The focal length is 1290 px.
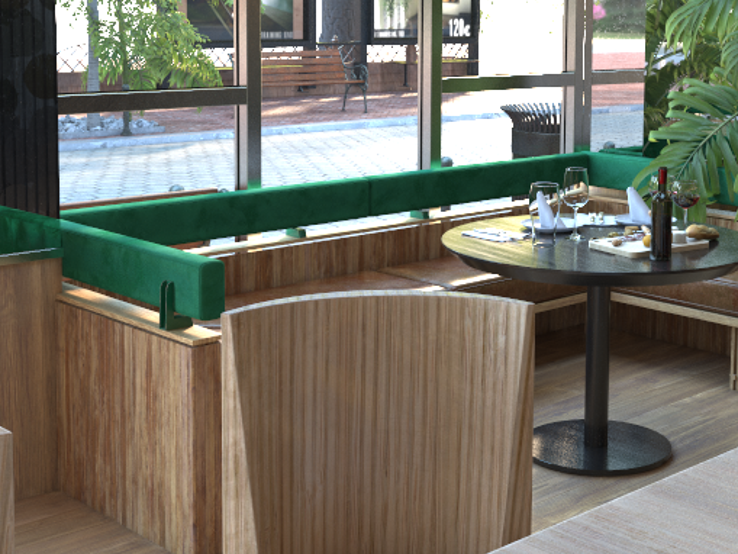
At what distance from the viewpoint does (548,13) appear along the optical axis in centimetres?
611

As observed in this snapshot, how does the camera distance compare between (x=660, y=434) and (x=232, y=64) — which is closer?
(x=660, y=434)

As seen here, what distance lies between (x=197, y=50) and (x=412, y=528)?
10.5 feet

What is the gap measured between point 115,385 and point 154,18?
58.4 inches

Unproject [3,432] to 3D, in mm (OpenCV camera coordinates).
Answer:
(-368, 155, 1388)

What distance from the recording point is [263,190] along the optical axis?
4.96 m

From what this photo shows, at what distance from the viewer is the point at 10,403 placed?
418 cm

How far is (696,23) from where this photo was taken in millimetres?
5685

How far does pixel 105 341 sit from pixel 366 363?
7.07 ft

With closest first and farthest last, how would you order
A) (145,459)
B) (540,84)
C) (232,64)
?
1. (145,459)
2. (232,64)
3. (540,84)

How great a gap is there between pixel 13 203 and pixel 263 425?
2.38m

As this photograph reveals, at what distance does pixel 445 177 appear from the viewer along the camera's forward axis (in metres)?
5.56

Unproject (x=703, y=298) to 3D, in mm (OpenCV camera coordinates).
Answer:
(1360, 90, 5171)

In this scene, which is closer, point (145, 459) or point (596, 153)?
point (145, 459)

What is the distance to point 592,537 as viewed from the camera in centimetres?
126

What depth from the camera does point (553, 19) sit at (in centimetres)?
613

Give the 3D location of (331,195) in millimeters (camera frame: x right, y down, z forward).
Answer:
(-148, -328, 5163)

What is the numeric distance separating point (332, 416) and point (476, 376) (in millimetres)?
224

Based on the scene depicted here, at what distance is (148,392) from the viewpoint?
12.6 feet

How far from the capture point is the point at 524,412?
194 centimetres

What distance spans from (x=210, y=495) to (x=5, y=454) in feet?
7.88

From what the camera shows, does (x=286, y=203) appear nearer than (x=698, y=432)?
No

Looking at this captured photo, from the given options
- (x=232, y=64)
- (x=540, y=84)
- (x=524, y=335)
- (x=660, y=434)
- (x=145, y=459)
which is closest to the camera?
(x=524, y=335)
